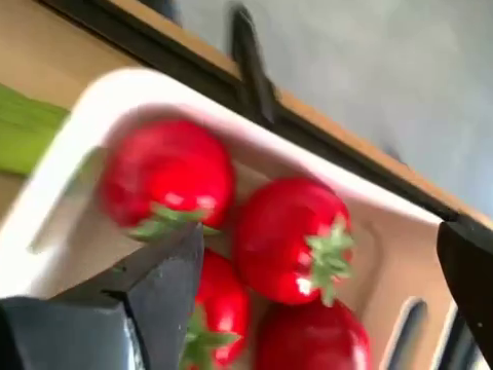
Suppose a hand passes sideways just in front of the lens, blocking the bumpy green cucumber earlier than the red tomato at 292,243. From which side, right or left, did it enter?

left

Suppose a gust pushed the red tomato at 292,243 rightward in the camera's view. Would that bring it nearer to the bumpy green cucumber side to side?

no

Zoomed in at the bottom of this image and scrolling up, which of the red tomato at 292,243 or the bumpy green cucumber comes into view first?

the red tomato

